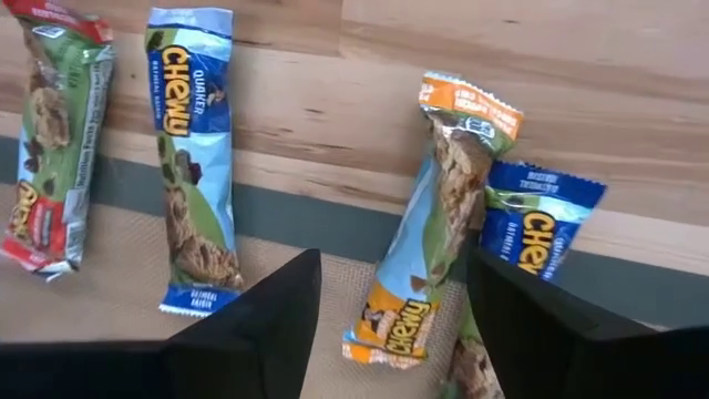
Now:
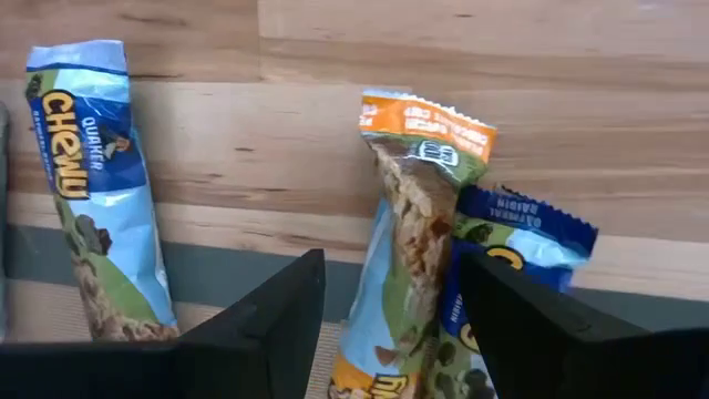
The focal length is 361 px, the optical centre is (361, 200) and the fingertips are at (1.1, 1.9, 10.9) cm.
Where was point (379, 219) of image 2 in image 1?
[422, 177]
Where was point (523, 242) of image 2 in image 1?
[547, 205]
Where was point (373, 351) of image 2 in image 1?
[409, 279]
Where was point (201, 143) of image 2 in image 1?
[278, 102]
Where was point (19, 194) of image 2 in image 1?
[112, 131]
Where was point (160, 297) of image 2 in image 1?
[228, 227]
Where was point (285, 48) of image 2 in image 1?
[362, 31]
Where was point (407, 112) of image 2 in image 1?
[457, 93]
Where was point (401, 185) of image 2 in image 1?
[450, 148]
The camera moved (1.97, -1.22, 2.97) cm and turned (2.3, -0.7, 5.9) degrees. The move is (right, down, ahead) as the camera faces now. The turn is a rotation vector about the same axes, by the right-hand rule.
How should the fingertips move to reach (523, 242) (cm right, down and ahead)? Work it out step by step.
In image 1: (547, 205)
Lens distortion: small
Corrected for the turn = (547, 205) rotated by (-2.3, 0.7, -5.9) degrees = (553, 200)
Disparity in y = 200 - 242 = -42 px
Pixels from centre = 200 - 200 = 0 px
Depth = (focal length * move down - pixels from centre * move ahead) / disparity = (361 * (-1.22) - 0 * 2.97) / (-42) = (-440.42 - 0) / (-42) = -440.42 / (-42) = 10.5 cm
Right of the camera = (x - centre x) * depth / focal length = (523 - 361) * 10.5 / 361 = 4.7 cm
Down from the camera = (y - centre y) * depth / focal length = (242 - 200) * 10.5 / 361 = 1.2 cm
From the fingertips = (right, down, depth) - fingertips = (4.7, 1.2, 10.5) - (1.1, 1.9, 10.9) = (3.6, -0.7, -0.4) cm
Is that point where the fingertips would close? maybe
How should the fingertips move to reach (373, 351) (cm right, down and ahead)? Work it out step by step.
In image 1: (409, 279)
Lens distortion: small
Corrected for the turn = (409, 279) rotated by (-2.3, 0.7, -5.9) degrees = (423, 289)
Disparity in y = 289 - 351 = -62 px
Pixels from centre = 289 - 200 = 89 px
Depth = (focal length * move down - pixels from centre * move ahead) / disparity = (361 * (-1.22) - 89 * 2.97) / (-62) = (-440.42 - 264.33) / (-62) = -704.75 / (-62) = 11.4 cm
Right of the camera = (x - centre x) * depth / focal length = (373 - 361) * 11.4 / 361 = 0.4 cm
Down from the camera = (y - centre y) * depth / focal length = (351 - 200) * 11.4 / 361 = 4.8 cm
From the fingertips = (right, down, depth) - fingertips = (0.4, 4.8, 11.4) - (1.1, 1.9, 10.9) = (-0.7, 2.9, 0.5) cm
Is that point where the fingertips would close? no
